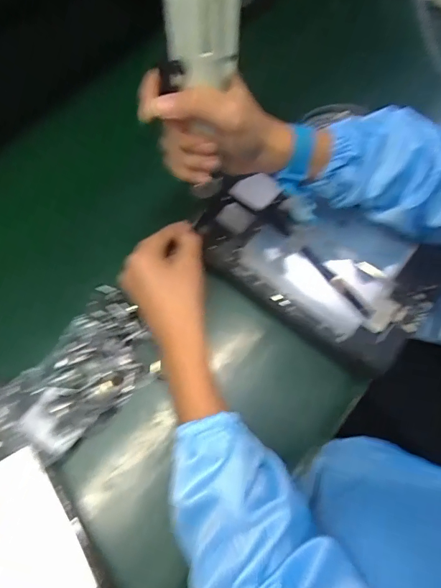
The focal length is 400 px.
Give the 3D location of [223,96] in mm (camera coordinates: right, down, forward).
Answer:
(1, -140, 299)

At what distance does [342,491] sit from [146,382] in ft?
0.66

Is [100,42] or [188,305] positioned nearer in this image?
[188,305]

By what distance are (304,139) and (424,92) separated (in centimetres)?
82.5

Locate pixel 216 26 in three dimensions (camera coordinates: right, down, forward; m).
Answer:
(-0.004, -0.167, 0.266)

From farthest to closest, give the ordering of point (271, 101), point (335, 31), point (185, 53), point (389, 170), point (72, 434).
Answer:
point (271, 101)
point (335, 31)
point (389, 170)
point (72, 434)
point (185, 53)

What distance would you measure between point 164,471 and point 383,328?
249 mm

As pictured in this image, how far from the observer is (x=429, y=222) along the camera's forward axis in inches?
16.23

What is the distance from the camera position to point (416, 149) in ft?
1.22

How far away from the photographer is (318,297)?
413 millimetres

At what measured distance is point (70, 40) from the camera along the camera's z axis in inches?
40.82

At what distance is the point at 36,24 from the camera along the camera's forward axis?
39.09 inches

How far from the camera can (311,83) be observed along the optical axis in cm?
97.4

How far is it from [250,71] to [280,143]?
28.21 inches

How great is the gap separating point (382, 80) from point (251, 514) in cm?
99.6

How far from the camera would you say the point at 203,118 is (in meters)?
0.30

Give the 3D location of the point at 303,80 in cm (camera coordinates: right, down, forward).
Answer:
(18.4, -48.2, 97.2)

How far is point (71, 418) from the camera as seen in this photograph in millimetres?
353

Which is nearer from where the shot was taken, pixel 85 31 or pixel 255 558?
pixel 255 558

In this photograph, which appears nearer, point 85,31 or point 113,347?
point 113,347

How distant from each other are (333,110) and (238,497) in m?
0.46

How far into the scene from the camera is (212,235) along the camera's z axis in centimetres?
42.7

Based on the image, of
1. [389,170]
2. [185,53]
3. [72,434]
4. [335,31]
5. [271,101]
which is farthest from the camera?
[271,101]
